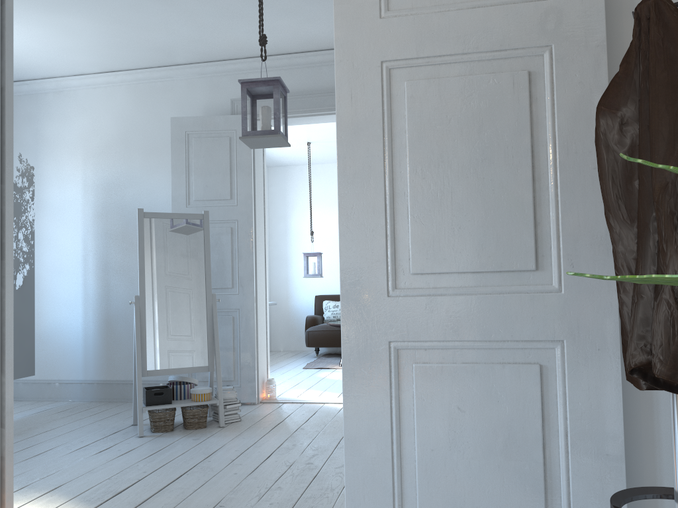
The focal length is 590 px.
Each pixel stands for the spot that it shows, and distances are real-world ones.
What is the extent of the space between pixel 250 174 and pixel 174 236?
0.95 meters

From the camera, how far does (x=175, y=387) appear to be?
4.00m

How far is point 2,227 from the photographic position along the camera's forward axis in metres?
2.10

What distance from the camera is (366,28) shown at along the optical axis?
1.52m

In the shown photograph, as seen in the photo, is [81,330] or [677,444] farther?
[81,330]

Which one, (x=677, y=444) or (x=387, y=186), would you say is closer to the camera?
(x=677, y=444)

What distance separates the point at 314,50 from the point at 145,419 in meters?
3.10

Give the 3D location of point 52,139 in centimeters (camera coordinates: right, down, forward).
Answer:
(-254, -112, 521)

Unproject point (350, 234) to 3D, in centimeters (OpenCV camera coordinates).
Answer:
(3, -8, 151)

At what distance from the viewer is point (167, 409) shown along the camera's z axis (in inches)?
161

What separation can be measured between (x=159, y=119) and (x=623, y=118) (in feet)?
14.9

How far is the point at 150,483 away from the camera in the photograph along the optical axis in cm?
280

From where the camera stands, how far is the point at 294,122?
4.92 meters

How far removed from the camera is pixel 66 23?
411 cm

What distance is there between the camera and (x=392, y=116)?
1.51m

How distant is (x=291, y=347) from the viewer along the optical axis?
348 inches

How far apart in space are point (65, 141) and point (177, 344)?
241 centimetres

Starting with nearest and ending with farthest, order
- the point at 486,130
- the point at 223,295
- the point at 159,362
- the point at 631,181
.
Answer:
the point at 631,181 < the point at 486,130 < the point at 159,362 < the point at 223,295

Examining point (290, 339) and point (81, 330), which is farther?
point (290, 339)

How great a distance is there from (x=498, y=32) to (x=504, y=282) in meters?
0.62

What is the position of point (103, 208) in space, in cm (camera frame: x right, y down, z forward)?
(-204, -49, 509)

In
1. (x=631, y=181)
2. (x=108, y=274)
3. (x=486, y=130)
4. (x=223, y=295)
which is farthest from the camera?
(x=108, y=274)

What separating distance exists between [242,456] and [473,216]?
7.56 feet
